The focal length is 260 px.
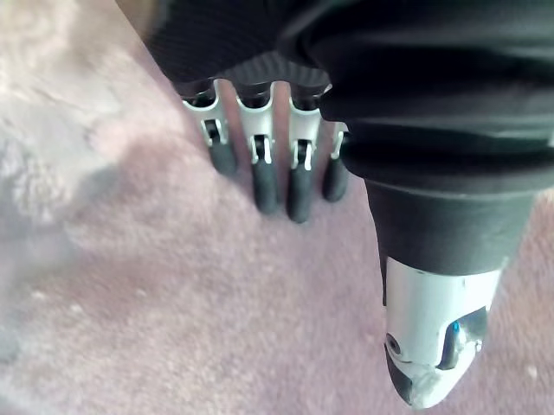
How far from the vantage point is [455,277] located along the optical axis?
0.066 m

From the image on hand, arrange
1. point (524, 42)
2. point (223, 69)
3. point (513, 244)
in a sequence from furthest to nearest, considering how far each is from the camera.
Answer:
point (223, 69) > point (513, 244) > point (524, 42)

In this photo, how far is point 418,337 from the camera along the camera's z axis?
0.077 metres

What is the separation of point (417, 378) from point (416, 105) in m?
0.079

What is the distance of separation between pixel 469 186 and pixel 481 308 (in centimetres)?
3.9

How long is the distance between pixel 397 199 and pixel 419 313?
0.034m

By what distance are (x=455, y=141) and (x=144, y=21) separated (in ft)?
0.297

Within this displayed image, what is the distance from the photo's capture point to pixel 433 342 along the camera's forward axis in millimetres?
75

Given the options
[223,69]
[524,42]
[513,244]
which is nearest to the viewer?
[524,42]

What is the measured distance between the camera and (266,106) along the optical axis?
14.0 cm

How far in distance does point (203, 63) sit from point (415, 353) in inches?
4.49

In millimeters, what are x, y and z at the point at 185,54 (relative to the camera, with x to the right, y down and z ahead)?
(-33, -52, 87)

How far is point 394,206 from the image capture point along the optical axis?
0.222ft

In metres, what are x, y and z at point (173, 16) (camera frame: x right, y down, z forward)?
(-0.031, -0.055, 0.074)

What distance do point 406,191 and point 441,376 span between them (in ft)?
0.194

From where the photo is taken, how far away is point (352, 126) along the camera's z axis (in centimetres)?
6.5

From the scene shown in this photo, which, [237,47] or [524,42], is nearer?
[524,42]

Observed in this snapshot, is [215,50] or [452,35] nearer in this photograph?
[452,35]

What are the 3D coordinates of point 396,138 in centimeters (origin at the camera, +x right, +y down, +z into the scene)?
(2.5, -1.7, 6.0)

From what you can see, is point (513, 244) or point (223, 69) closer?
point (513, 244)

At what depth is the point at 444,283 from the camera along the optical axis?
0.223 feet

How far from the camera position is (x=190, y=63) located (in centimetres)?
9.1

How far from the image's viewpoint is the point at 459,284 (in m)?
0.067
